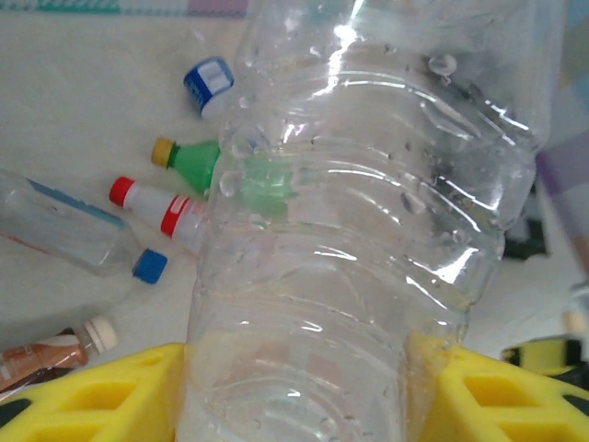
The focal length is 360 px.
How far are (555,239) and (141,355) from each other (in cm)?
74.2

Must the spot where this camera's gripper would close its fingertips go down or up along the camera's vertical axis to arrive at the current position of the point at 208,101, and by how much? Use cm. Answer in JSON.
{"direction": "up", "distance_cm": 17.1}

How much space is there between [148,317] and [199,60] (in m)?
0.325

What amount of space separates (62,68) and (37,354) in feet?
1.008

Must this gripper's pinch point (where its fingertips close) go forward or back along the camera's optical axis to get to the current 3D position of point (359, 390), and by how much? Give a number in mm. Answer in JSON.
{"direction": "back", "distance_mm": 38}

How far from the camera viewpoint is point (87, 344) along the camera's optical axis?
0.310 m

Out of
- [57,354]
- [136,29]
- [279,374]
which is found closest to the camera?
[279,374]

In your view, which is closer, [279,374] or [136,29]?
[279,374]

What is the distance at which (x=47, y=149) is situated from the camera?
373mm

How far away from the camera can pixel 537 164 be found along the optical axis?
0.721 metres

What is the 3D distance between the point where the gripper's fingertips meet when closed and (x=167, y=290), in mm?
312

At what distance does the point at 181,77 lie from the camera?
454mm

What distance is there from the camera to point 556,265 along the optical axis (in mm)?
607

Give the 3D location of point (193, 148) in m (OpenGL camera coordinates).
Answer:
(-0.101, 0.078, -0.383)

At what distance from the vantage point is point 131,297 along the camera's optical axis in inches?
14.20

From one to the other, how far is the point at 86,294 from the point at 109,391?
32.3cm

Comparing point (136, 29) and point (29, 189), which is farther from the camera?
point (136, 29)

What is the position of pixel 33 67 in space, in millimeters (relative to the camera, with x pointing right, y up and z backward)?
(-281, 170, -393)

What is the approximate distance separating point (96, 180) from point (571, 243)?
78.0 centimetres

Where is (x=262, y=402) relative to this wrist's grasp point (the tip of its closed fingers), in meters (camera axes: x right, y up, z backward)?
(-0.005, 0.008, 0.039)

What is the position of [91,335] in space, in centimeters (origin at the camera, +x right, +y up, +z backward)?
(-17.2, -9.9, -31.2)

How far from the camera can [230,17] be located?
51.7 centimetres

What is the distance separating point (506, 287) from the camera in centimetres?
54.9

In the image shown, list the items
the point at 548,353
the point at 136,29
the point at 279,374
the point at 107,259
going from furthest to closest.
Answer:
the point at 136,29
the point at 548,353
the point at 107,259
the point at 279,374

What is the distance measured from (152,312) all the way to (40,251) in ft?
0.398

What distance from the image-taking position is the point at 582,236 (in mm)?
678

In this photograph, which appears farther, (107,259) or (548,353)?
(548,353)
